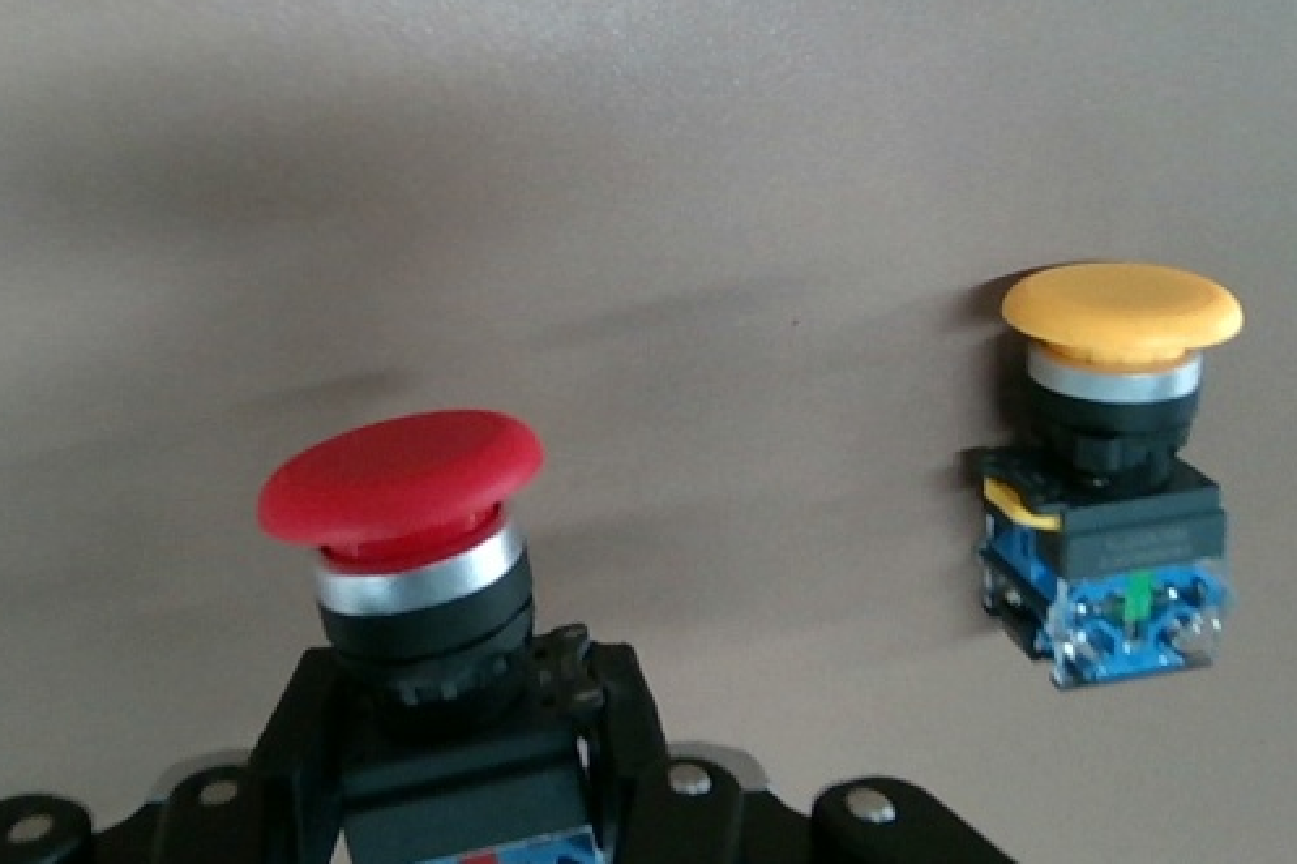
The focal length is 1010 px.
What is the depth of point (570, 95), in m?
0.179
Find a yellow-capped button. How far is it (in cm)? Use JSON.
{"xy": [1118, 314], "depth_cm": 17.4}
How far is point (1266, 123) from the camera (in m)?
0.194
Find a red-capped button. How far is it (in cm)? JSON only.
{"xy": [400, 494], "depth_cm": 13.1}
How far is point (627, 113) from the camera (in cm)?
18.1
